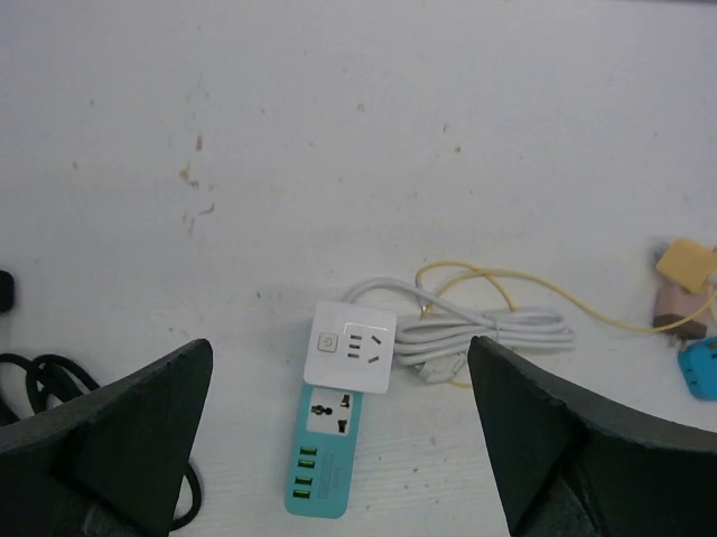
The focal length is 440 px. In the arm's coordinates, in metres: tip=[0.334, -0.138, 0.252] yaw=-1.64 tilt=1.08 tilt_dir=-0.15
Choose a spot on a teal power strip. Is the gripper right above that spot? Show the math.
Teal power strip: at (327, 420)
Where the gripper would land: (317, 359)
Gap right in the picture ≈ 0.013 m
Gap up in the picture ≈ -0.045 m
Picture right, in the arm's axes = (cos(yaw), sin(yaw)) = (cos(-1.64), sin(-1.64)) = (-0.069, -0.998)
Picture up, in the arm's axes = (-sin(yaw), cos(yaw)) = (0.998, -0.069)
Move = gap right × picture right + gap up × picture up = 0.013 × (-0.069, -0.998) + (-0.045) × (0.998, -0.069) = (-0.046, -0.010) m
Goal = tip + move = (0.334, -0.138) + (-0.046, -0.010) = (0.288, -0.148) m
Length of the move = √((-0.046)² + (-0.010)²) = 0.047 m
Lined up (within 0.02 m)? 0.047 ≥ 0.02, so no
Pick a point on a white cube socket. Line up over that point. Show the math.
White cube socket: at (350, 357)
Where the gripper would land: (317, 359)
Gap right in the picture ≈ 0.022 m
Gap up in the picture ≈ 0.001 m
Picture right, in the arm's axes = (cos(yaw), sin(yaw)) = (cos(-1.64), sin(-1.64)) = (-0.069, -0.998)
Picture up, in the arm's axes = (-sin(yaw), cos(yaw)) = (0.998, -0.069)
Move = gap right × picture right + gap up × picture up = 0.022 × (-0.069, -0.998) + 0.001 × (0.998, -0.069) = (-0.001, -0.022) m
Goal = tip + move = (0.334, -0.138) + (-0.001, -0.022) = (0.333, -0.160) m
Length of the move = √((-0.001)² + (-0.022)²) = 0.022 m
Already lined up (within 0.02 m)? 0.022 ≥ 0.02, so no
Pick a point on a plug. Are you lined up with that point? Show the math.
Plug: at (688, 263)
Where the gripper would land: (317, 359)
Gap right in the picture ≈ 0.367 m
Gap up in the picture ≈ 0.096 m
Picture right, in the arm's axes = (cos(yaw), sin(yaw)) = (cos(-1.64), sin(-1.64)) = (-0.069, -0.998)
Picture up, in the arm's axes = (-sin(yaw), cos(yaw)) = (0.998, -0.069)
Move = gap right × picture right + gap up × picture up = 0.367 × (-0.069, -0.998) + 0.096 × (0.998, -0.069) = (0.070, -0.373) m
Goal = tip + move = (0.334, -0.138) + (0.070, -0.373) = (0.404, -0.511) m
Length of the move = √(0.070² + (-0.373)²) = 0.380 m
Lined up (within 0.02 m)? 0.380 ≥ 0.02, so no
